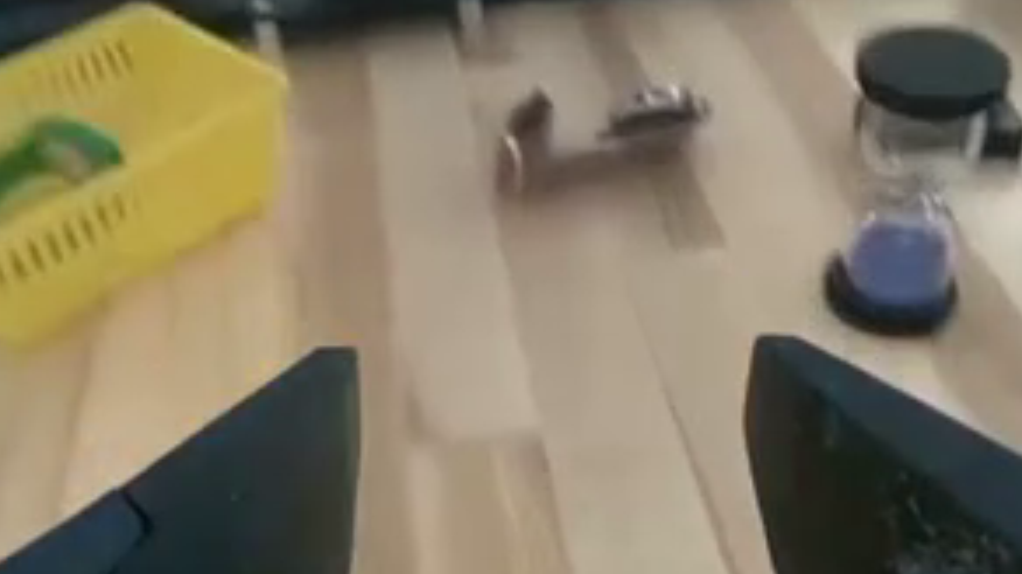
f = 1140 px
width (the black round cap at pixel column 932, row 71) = 4.5 centimetres.
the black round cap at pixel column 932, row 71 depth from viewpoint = 34.8 centimetres.
